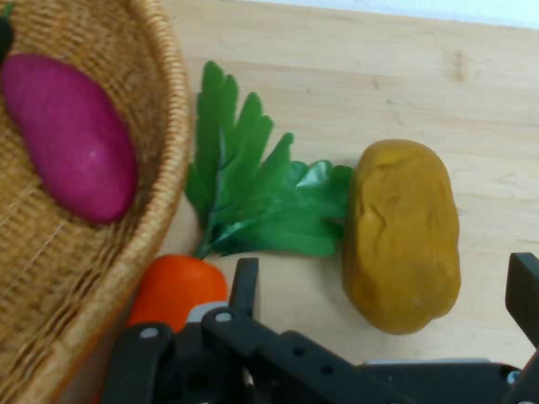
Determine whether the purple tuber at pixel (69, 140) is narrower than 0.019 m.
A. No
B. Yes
A
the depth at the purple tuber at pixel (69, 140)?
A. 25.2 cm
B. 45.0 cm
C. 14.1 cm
A
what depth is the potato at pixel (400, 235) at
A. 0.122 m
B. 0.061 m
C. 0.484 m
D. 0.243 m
D
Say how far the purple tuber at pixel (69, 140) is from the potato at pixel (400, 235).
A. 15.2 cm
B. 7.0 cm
A
